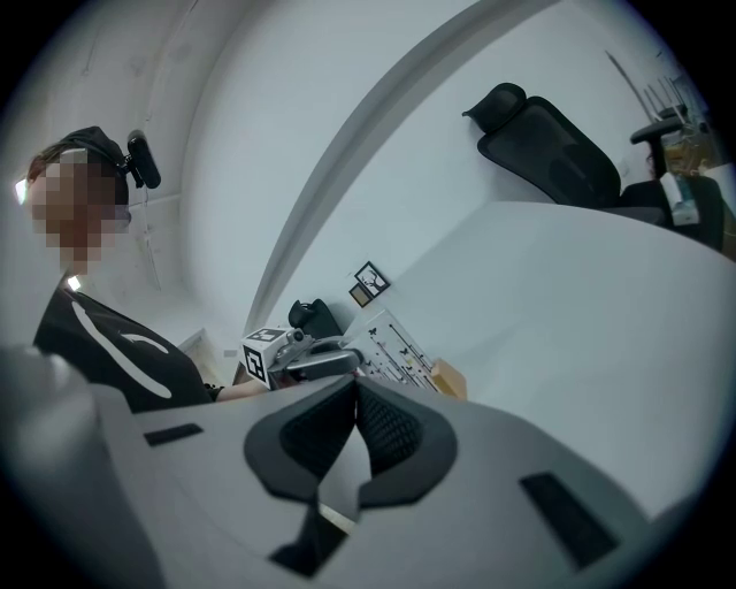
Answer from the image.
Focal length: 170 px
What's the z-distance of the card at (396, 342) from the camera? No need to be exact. Around 176mm
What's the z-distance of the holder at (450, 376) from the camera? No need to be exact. Around 157mm
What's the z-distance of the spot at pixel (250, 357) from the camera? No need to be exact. Around 226mm
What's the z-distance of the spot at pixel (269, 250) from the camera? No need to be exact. Around 1028mm
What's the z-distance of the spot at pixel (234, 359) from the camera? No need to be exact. Around 2485mm
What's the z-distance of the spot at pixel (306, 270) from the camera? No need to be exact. Around 1184mm
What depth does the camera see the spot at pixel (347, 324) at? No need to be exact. Around 1292mm
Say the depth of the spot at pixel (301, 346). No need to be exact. Around 258mm
